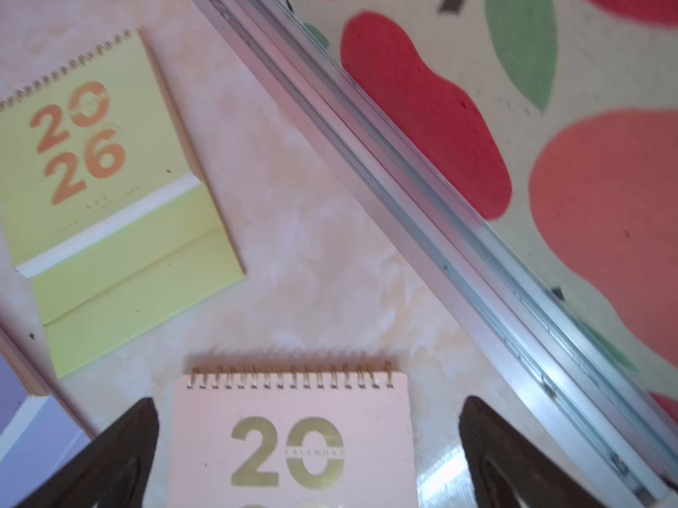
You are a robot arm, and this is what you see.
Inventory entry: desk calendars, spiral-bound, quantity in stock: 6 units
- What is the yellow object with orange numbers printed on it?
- A spiral-bound desk calendar
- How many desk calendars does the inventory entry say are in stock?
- The entry lists 6 units in stock.
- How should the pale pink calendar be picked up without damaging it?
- Grip it gently by its stiff edges and avoid bending the wire binding or creasing the pages.
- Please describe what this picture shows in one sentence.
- Spiral-bound desk calendars in yellow and pale pink lie on a light marbled surface beside a metal track and a fruit-patterned covering, with dark gripper fingers at the bottom edge.
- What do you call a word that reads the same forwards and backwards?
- A palindrome
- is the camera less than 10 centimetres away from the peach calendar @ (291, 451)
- No.
